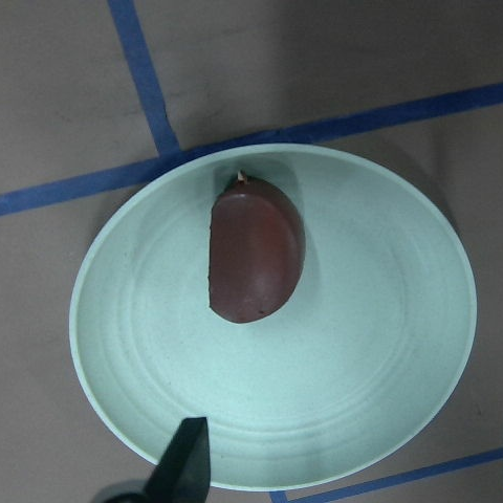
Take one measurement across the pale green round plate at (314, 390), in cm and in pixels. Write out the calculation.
Real size ≈ 19.6 cm
Edge pixels: (70, 317), (475, 317)
Apparent size = 475 - 70 = 405 px
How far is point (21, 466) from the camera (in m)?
0.28
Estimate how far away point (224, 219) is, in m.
0.20
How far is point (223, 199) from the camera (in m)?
0.20
